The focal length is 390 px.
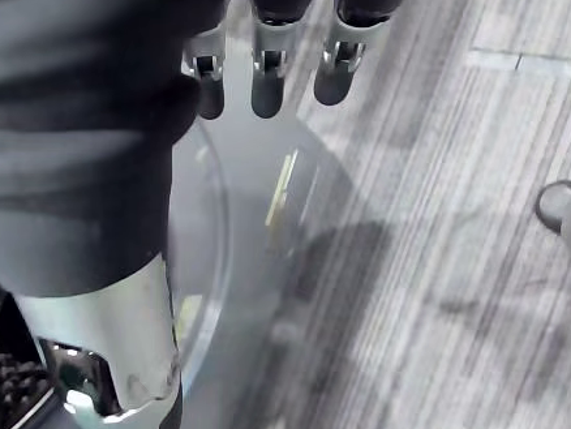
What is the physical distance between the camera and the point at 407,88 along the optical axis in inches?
22.45

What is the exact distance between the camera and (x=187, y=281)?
377 mm

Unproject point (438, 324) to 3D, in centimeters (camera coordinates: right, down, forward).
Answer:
(18.6, 13.4, 52.8)

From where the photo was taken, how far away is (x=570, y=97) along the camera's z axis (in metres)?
0.514

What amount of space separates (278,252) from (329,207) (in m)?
0.100

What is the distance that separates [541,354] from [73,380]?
1.803ft

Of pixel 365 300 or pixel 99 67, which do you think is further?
pixel 365 300

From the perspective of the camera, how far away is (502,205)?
1.715 feet

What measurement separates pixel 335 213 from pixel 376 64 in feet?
0.732

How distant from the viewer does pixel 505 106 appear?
0.532m

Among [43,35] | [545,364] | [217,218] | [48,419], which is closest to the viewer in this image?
[43,35]

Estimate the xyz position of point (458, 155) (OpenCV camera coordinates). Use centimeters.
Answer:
(21.8, -7.7, 54.2)

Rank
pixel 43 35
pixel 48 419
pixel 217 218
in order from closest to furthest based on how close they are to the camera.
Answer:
pixel 43 35 < pixel 48 419 < pixel 217 218

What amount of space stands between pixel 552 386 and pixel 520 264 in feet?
0.444

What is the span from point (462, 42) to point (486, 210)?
22.6cm

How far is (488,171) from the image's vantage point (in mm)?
531

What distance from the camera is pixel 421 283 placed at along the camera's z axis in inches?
21.21

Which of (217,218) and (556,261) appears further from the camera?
(556,261)

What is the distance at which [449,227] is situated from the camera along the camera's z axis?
21.12 inches

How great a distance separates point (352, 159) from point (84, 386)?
0.543m

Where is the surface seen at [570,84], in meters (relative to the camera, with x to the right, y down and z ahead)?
(0.334, -0.156, 0.515)

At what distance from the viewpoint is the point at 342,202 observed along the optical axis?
581 millimetres

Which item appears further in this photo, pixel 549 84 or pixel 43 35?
pixel 549 84
